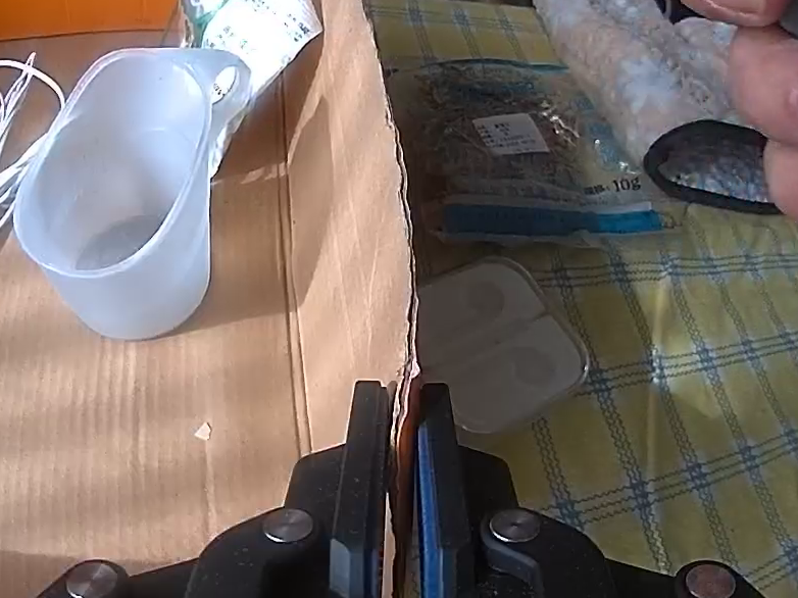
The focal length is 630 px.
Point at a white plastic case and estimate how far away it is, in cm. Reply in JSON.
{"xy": [495, 339], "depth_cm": 20.9}
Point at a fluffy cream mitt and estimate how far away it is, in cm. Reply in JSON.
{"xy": [637, 65], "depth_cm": 28.8}
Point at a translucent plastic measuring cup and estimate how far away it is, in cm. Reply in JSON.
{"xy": [130, 216], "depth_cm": 21.1}
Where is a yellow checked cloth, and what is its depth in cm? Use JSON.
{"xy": [739, 402], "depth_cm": 22.6}
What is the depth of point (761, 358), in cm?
24.3
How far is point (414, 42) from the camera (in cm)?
33.3
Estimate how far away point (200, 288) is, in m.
0.197
